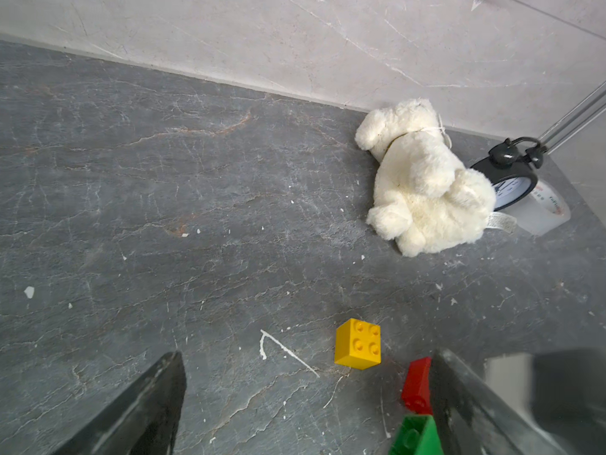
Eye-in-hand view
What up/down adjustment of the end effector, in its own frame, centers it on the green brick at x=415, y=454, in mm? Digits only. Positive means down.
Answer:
129
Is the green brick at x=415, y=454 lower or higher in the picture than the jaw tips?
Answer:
lower
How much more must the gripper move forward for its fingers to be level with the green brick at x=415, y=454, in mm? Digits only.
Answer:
36
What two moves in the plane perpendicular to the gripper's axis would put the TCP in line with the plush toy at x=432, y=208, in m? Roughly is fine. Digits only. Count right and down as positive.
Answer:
(0.16, 0.08)
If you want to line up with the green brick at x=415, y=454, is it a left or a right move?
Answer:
right
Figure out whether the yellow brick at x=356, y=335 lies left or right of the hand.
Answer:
right
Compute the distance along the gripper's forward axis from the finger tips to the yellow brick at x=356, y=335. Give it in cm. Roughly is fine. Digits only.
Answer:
13
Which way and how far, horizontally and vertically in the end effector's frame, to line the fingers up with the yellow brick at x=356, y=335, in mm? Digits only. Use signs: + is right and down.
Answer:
(48, 134)
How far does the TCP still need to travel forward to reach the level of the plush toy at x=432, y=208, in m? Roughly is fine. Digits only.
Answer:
0.26
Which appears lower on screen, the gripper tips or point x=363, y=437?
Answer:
point x=363, y=437
